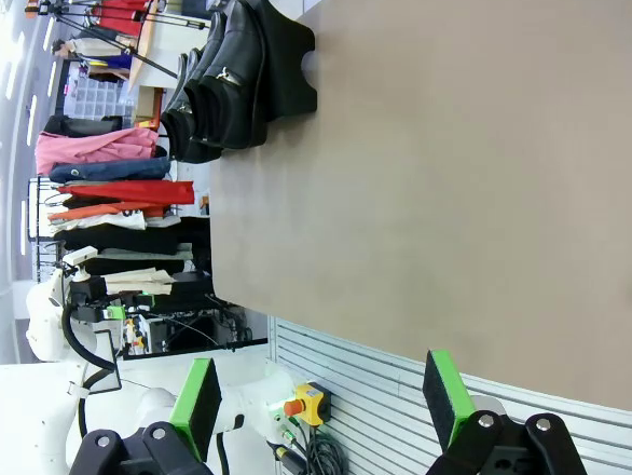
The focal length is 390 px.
Find the depth of the surface at <3, 179>. No need to be exact. Say it as you would aloud. -> Four hundred nine centimetres
Find the distance between the surface at <139, 218> and the camera. No need to be exact. Say it as you would aloud. -> One hundred ninety-four centimetres
Tell me the distance from the viewpoint to the surface at <237, 11>. No need to be exact. Say it as you would aloud. -> Sixty centimetres
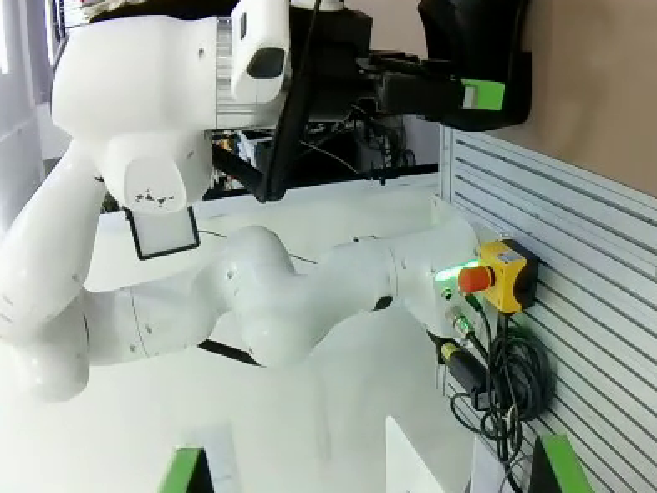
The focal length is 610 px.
Find the depth of the surface at <594, 400>. No need to be exact. Say it as you would aloud. -> Seventy-two centimetres
Find the distance between the surface at <574, 241> and the camera. No need to be exact. Say it as you would aloud. -> Seventy-two centimetres
Tell me the distance from the viewpoint to the surface at <412, 91>. No need to be exact. Say it as you would aloud. -> Forty-four centimetres
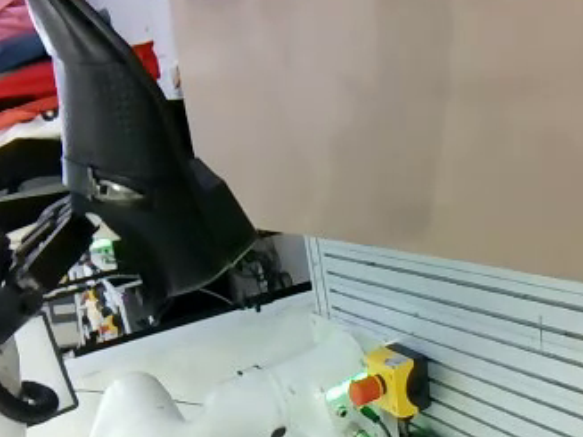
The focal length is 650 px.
Find the depth of the surface at <4, 115>. No need to be exact. Say it as you would aloud. -> One hundred ninety-two centimetres
Find the distance between the surface at <100, 268> and the camera. No need to be exact. Say it as you would aloud. -> Three hundred sixteen centimetres
Tell me the distance from the viewpoint to the surface at <558, 156>. No need to be exact. Say it as you would aloud. -> Forty-one centimetres
